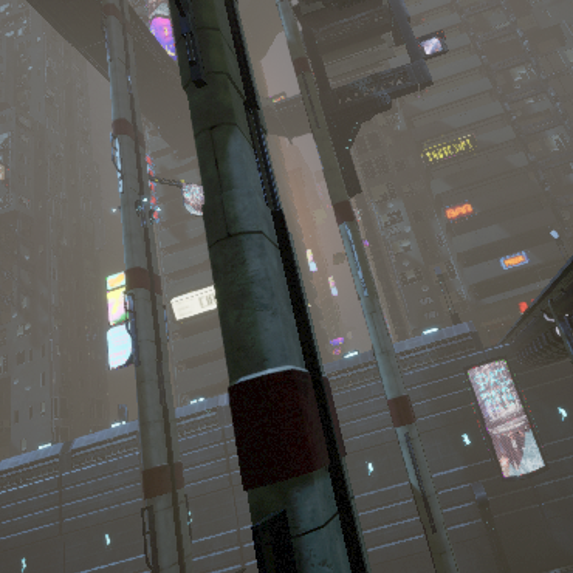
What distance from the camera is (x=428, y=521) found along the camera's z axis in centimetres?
1926

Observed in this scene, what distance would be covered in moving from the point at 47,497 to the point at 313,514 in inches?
1506

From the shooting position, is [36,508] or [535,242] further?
[535,242]

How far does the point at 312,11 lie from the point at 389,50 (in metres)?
15.2

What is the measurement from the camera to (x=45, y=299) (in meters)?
60.0

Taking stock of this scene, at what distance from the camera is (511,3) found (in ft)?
172

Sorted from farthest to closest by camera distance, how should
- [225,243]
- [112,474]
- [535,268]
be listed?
[535,268] > [112,474] > [225,243]

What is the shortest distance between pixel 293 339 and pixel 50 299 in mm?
59943

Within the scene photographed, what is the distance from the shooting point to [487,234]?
138ft

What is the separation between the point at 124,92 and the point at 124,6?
8104mm

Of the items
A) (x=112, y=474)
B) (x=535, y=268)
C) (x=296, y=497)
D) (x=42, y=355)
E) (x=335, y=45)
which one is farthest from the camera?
(x=42, y=355)

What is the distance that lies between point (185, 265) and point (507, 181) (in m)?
32.9

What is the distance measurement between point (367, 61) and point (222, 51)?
109ft

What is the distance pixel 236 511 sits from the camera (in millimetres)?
34500

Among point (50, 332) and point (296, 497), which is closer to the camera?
point (296, 497)

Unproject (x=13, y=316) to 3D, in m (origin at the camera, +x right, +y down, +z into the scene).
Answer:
(-30.17, 2.69, 60.62)

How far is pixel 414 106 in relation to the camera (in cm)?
4693

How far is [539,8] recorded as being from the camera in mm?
48269

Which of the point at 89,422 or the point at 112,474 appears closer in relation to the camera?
the point at 112,474

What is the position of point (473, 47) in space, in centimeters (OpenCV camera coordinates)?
(2071, -2659, 4978)

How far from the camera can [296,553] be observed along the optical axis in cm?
545

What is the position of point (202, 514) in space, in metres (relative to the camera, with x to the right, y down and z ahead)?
(-5.07, 14.16, 35.04)

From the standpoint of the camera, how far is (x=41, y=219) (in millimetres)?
63047
